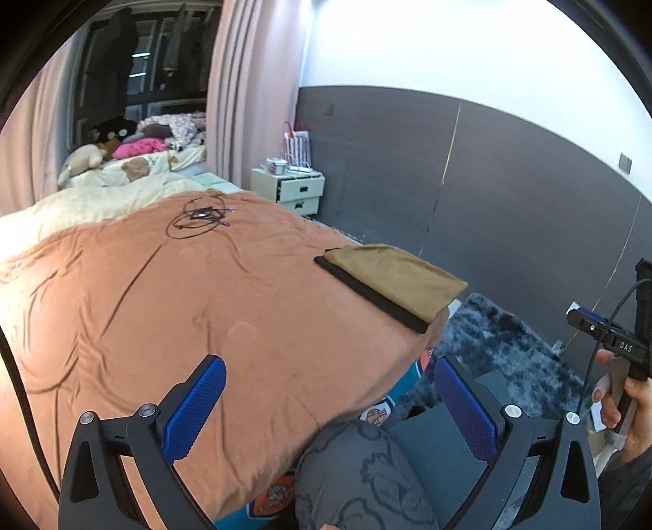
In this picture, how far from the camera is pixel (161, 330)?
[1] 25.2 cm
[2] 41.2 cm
[2]
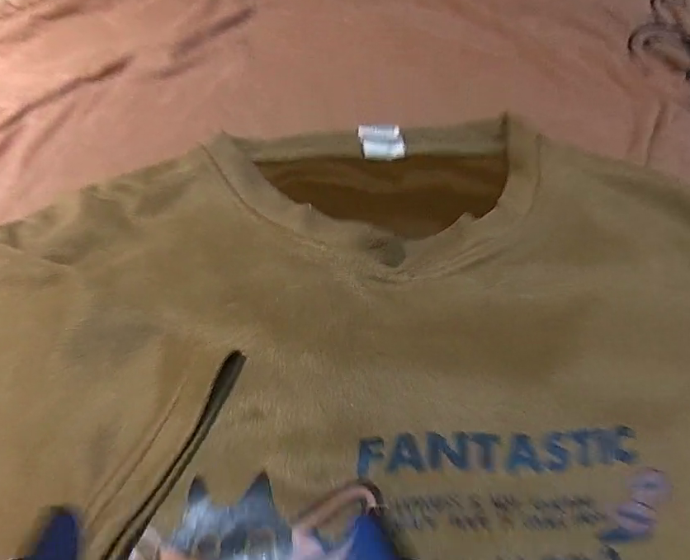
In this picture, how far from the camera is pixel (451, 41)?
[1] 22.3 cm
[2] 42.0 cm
[2]
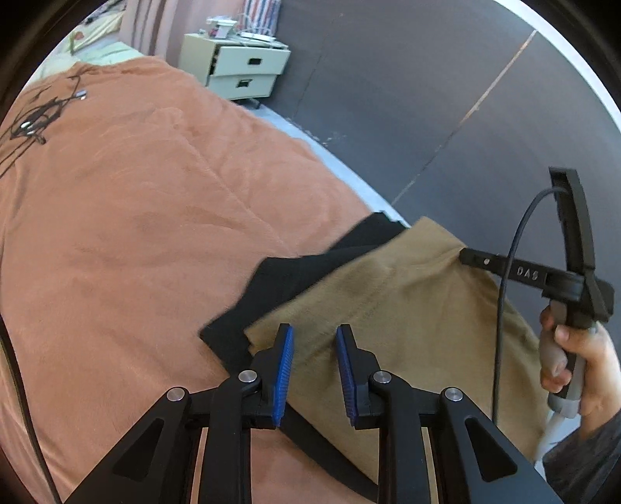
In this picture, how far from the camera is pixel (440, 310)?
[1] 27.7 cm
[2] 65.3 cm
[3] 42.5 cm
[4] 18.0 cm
[4]
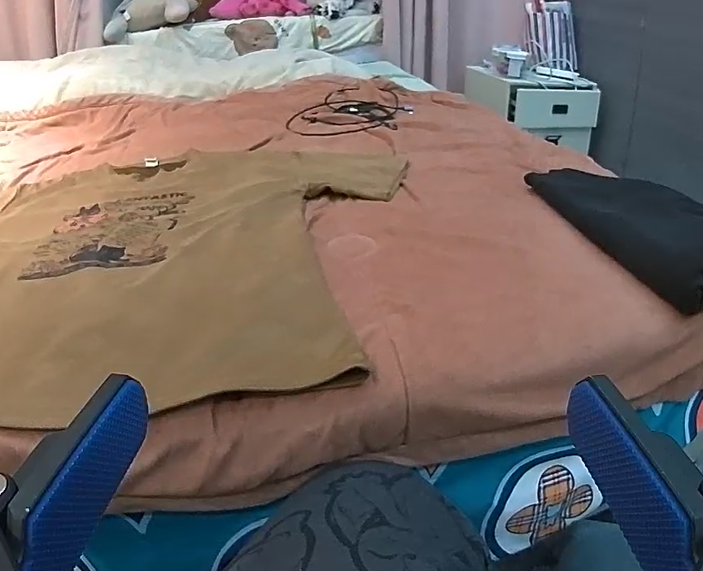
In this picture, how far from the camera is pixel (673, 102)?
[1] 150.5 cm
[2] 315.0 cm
[1]
